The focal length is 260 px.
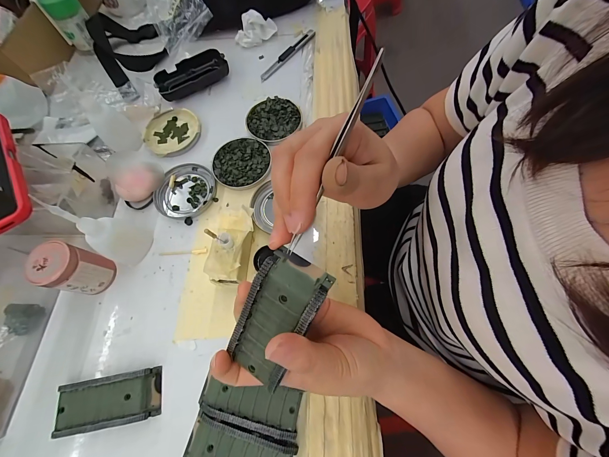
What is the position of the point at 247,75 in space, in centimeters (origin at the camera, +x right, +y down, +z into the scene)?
(-9.3, -25.1, 43.2)

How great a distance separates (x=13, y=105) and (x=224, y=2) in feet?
1.27

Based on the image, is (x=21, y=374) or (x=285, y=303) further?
(x=21, y=374)

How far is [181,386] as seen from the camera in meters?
0.27

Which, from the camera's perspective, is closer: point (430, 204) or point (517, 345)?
point (517, 345)

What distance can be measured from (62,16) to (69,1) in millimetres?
26

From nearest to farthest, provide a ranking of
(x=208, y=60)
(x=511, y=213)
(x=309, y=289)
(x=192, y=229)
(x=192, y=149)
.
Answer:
(x=309, y=289) < (x=511, y=213) < (x=192, y=229) < (x=192, y=149) < (x=208, y=60)

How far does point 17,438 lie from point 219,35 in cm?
60.2

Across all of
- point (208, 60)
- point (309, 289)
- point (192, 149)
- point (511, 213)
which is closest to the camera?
point (309, 289)

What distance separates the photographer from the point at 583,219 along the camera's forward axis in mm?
157

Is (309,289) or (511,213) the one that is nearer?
(309,289)

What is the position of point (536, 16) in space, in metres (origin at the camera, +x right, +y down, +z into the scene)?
(0.177, -0.162, 0.201)

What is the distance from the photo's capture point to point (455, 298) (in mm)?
219

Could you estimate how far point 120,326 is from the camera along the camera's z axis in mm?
291

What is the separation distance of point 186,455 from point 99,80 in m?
0.55

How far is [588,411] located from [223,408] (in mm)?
259

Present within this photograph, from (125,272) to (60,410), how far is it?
13.9cm

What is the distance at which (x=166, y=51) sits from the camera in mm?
450

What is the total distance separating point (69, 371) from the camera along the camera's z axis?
0.28m

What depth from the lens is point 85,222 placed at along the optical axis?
0.25 meters

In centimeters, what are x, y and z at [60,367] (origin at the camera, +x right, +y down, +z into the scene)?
(-25.7, 14.7, 27.8)

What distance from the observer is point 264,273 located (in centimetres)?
16.5

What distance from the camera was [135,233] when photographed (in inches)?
11.54
